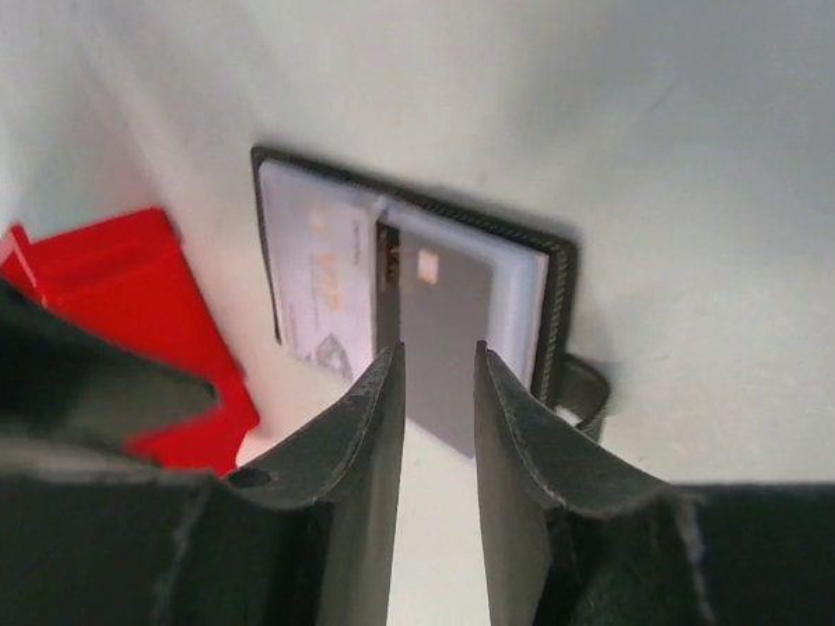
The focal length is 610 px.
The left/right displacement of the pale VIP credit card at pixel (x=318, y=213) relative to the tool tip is 48 mm left.
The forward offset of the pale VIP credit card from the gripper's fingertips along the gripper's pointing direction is 95 mm.
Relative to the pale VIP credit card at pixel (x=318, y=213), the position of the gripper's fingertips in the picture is lower.
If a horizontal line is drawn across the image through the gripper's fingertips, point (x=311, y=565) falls below it.
